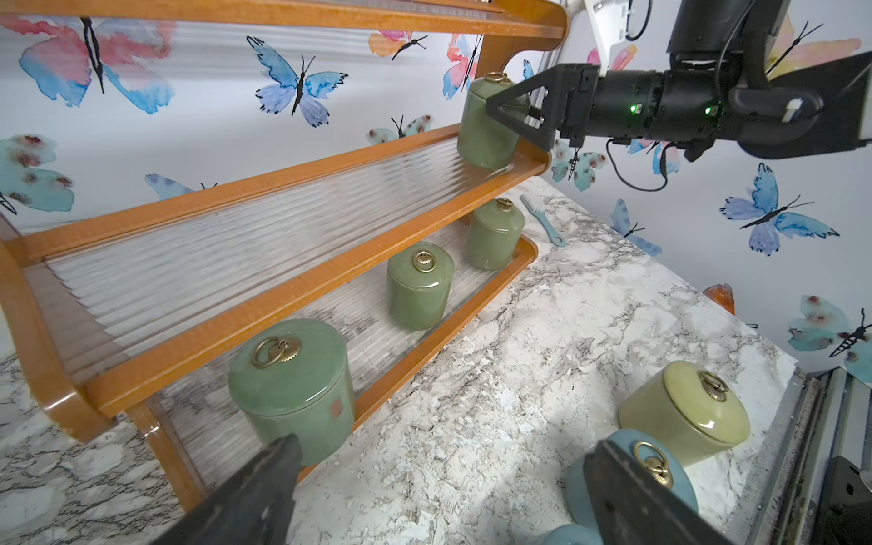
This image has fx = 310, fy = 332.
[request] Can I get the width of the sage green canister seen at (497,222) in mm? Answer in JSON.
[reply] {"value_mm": 71}
